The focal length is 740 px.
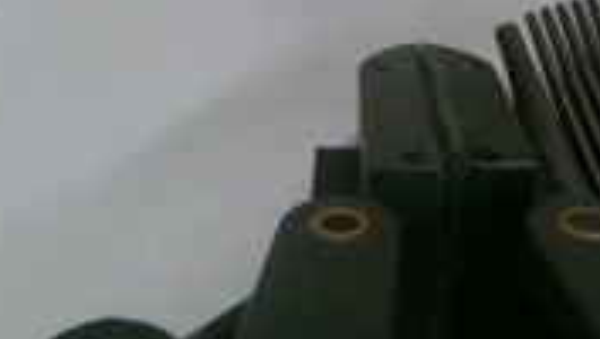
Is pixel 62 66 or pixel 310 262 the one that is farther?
pixel 62 66

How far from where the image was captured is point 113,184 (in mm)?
109

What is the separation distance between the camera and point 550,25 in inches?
3.92

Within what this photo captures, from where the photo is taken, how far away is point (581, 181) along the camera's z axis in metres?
0.10

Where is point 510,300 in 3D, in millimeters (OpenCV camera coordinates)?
(23, 14, 82)

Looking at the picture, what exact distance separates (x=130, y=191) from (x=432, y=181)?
0.05 meters

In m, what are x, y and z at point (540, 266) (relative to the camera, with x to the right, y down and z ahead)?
(0.023, 0.009, 0.070)

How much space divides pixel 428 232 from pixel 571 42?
39 mm

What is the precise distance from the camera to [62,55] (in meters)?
0.11

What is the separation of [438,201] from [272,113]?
41 mm

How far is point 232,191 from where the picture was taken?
110mm

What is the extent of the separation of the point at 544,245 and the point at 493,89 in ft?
0.09

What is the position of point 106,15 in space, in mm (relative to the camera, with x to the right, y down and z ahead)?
(-30, -24, 115)

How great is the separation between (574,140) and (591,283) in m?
0.04

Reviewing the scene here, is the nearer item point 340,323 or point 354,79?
point 340,323

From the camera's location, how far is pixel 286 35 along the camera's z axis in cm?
11.8

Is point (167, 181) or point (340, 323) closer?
point (340, 323)

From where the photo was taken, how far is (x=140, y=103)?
11.2 centimetres

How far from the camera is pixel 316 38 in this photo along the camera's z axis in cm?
11.8

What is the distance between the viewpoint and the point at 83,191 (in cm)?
10.8

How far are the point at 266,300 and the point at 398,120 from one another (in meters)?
0.03
